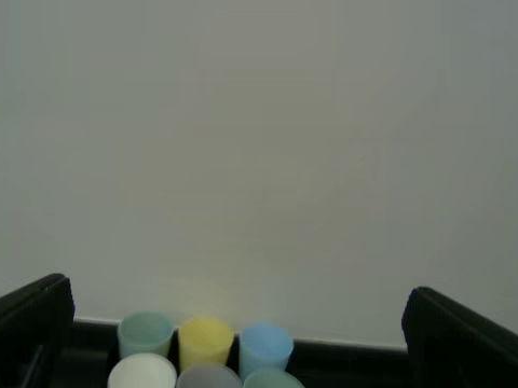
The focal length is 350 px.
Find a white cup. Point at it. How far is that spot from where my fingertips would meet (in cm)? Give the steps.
Where the fingertips would meet: at (221, 324), depth ≈ 9.6 cm
White cup: at (145, 371), depth ≈ 41.9 cm
Ahead = object depth - fingertip depth = 41.9 - 9.6 = 32.3 cm
Right of the fingertips ≈ -9.0 cm
Down from the fingertips ≈ 17.7 cm
Total distance = sqrt(ahead^2 + right^2 + down^2) = sqrt(32.3^2 + (-9.0)^2 + 17.7^2) = 37.9 cm
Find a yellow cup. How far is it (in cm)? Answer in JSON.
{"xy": [207, 335], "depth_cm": 50.4}
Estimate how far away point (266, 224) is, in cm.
49.2
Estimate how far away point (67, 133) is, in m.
0.45
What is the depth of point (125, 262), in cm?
50.5
